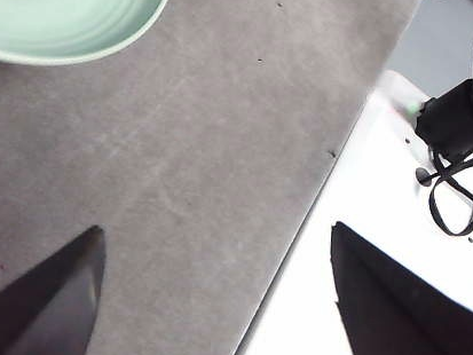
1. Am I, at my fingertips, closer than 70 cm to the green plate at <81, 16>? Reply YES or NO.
YES
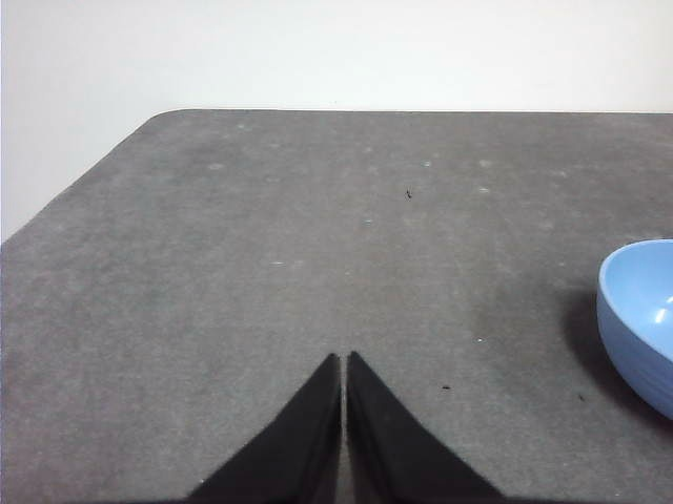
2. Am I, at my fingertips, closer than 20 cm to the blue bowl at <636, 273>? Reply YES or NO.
NO
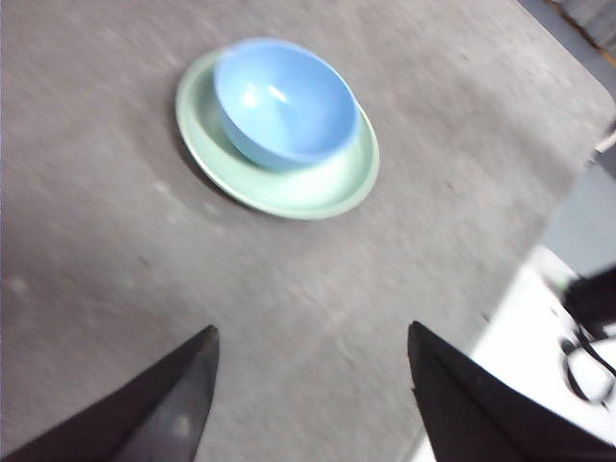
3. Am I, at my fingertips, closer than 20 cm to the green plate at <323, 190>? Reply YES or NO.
NO
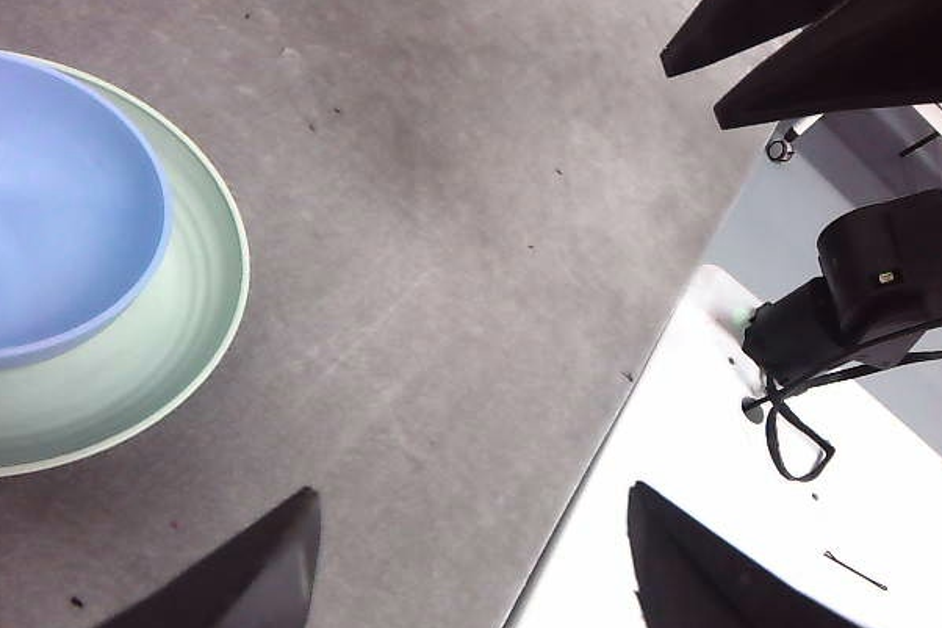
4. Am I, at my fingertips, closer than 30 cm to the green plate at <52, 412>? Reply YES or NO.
YES
